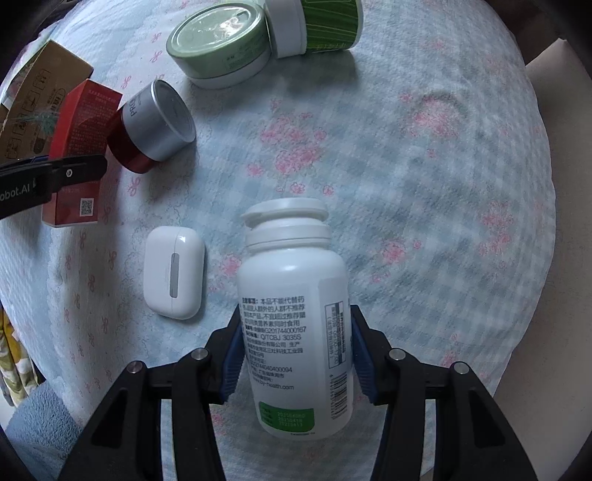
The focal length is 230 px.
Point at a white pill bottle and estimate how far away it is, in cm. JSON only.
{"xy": [296, 315], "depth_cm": 8.0}
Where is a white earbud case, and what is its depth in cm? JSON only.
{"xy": [173, 272], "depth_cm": 12.4}
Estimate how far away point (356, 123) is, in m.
0.126
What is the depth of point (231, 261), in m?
0.137
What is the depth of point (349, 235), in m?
0.132
